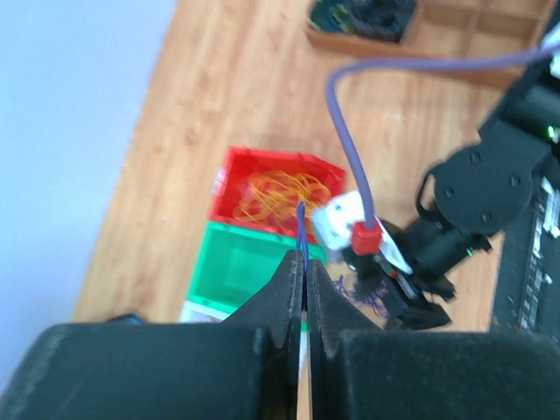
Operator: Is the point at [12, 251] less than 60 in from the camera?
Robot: Yes.
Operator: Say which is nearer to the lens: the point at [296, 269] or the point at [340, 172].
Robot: The point at [296, 269].
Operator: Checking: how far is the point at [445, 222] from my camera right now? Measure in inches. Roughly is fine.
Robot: 11 in.
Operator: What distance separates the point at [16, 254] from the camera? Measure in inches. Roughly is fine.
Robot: 25 in.
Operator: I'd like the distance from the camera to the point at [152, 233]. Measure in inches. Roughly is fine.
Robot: 28 in.
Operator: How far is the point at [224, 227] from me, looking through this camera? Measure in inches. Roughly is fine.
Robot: 22 in.
